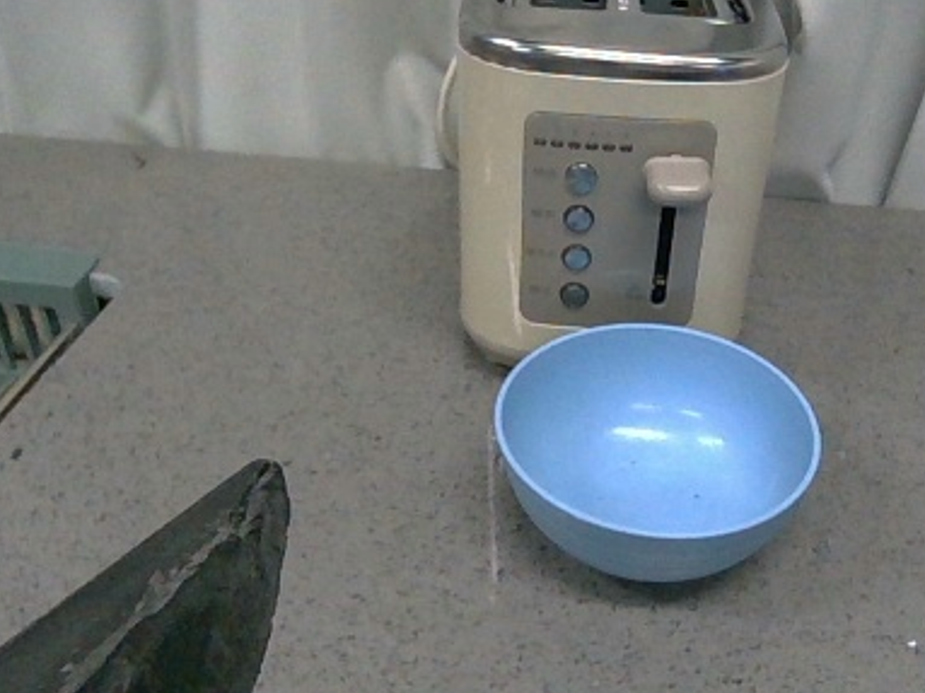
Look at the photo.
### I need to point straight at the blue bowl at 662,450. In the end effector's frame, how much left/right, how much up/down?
Right by 1.0 inches / down by 8.5 inches.

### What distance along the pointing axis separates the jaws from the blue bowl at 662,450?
Approx. 11.4 inches.

